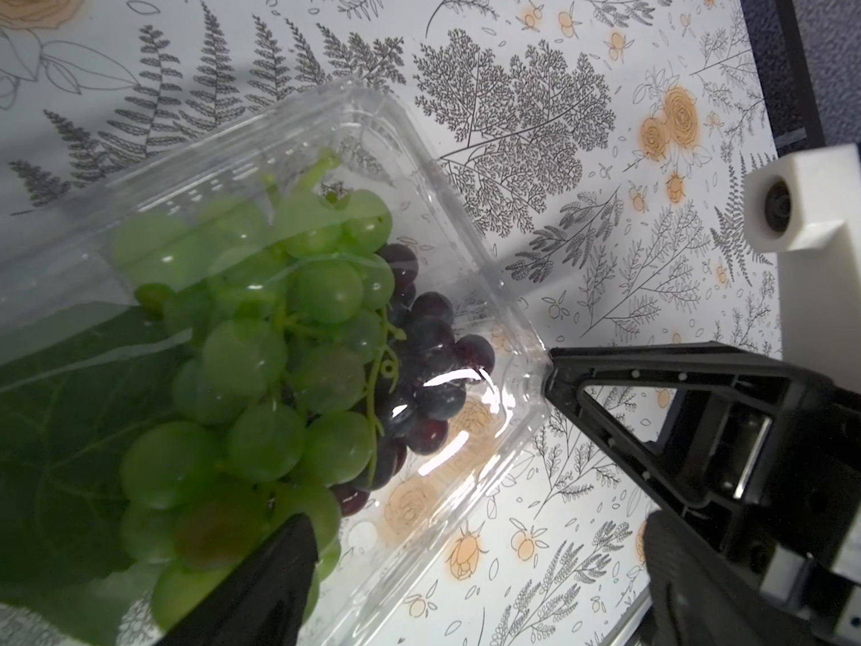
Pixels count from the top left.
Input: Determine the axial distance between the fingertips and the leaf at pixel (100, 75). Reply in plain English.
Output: Moving straight along its axis, the tool tip reaches the level of the leaf at pixel (100, 75) after 9.6 cm.
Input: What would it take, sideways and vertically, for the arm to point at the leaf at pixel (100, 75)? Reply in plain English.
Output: To point right at the leaf at pixel (100, 75), I need to shift 13.4 cm left and 9.7 cm up.
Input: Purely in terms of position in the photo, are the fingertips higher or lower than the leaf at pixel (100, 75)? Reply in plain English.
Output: The fingertips are lower in the photo.
